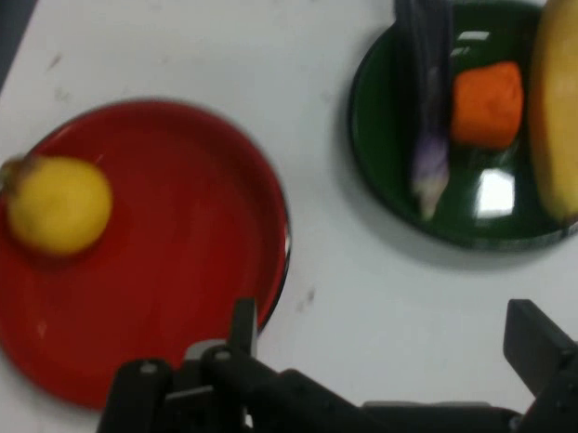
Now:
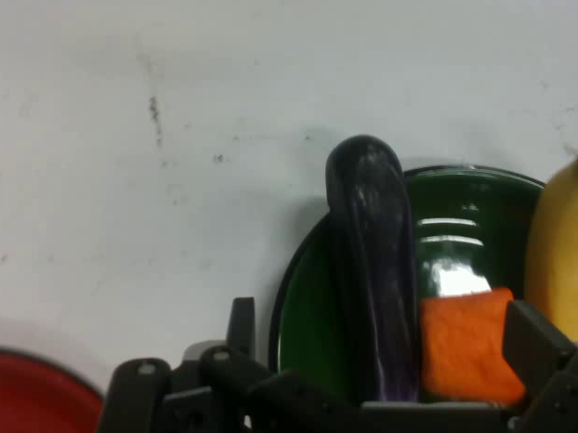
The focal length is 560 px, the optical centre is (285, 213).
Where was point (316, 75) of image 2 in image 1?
out of view
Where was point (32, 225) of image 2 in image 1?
[181, 40]
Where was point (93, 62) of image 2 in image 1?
out of view
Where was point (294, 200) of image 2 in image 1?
[364, 26]
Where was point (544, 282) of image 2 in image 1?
[540, 61]
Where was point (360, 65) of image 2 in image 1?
out of view
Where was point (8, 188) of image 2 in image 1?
[164, 16]
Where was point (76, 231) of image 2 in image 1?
[211, 45]
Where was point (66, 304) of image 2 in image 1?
[206, 89]
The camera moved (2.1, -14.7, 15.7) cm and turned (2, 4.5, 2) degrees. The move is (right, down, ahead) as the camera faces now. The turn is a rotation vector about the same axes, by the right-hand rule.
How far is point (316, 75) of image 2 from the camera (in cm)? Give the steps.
Match in image 1: out of view, so can't triangulate
Depth by eye ≈ 40.9 cm
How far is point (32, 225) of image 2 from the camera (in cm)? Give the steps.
Match in image 1: (181, 40)
Lens distortion: small
Without the rotation = (181, 40) rotated by (-2, -4.5, -2) degrees = (130, 63)
Parallax in y = 63 - 225 = -162 px
Pixels from centre = 63 - 213 = -150 px
Depth = (focal length * move down - pixels from centre * move ahead) / parallax = (560 * (-14.7) - (-150) * 15.7) / (-162) = (-8232 - (-2355)) / (-162) = -5877 / (-162) = 36.3 cm
